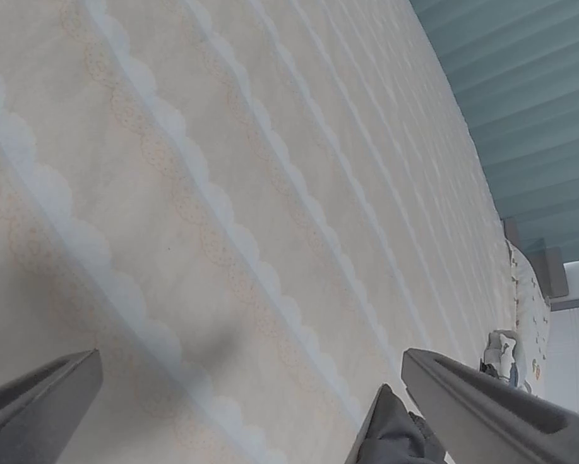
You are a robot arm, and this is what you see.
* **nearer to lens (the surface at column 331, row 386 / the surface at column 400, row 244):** surface at column 331, row 386
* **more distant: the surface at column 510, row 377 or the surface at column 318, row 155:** surface at column 510, row 377
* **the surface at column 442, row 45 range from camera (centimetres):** 127
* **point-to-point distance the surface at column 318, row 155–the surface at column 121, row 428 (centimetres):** 23
